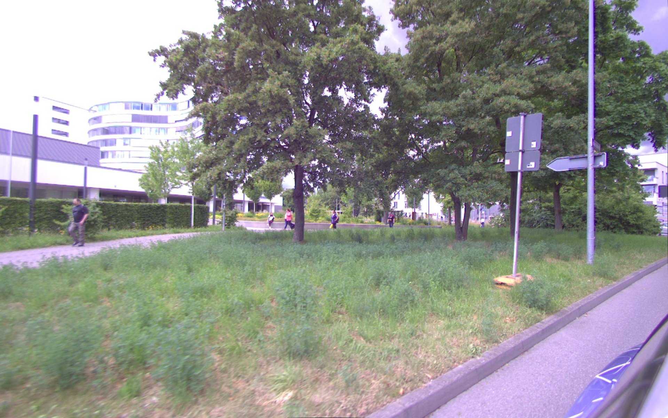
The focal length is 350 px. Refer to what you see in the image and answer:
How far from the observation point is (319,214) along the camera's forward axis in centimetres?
3064

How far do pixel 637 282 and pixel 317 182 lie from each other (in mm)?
10942

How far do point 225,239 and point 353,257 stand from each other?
4988 mm

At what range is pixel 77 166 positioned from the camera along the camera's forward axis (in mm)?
37829

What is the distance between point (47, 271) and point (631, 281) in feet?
37.5

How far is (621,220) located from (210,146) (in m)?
32.5

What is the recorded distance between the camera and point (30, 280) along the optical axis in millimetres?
5673

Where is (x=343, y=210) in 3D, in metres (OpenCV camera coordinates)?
(1.34, 0.53, 33.16)

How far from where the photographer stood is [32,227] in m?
14.9

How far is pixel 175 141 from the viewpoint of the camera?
27020 millimetres

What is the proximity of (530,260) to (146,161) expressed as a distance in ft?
81.6

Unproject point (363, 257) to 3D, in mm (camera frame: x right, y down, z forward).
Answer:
(818, 1203, 8304)

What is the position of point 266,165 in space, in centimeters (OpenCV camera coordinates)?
(-157, -94, 859)

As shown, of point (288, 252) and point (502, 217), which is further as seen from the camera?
point (502, 217)

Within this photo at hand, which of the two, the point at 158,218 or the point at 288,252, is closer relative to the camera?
the point at 288,252

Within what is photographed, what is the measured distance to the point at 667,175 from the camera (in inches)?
2642

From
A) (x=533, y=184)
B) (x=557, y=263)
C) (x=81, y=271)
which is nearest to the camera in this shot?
(x=81, y=271)

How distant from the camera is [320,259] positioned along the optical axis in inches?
309

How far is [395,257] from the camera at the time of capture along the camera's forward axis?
27.5 feet

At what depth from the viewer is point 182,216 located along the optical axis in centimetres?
2270

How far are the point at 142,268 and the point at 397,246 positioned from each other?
6.59 meters

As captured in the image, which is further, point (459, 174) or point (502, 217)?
point (502, 217)

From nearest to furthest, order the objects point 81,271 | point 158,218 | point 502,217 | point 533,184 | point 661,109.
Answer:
1. point 81,271
2. point 533,184
3. point 661,109
4. point 158,218
5. point 502,217
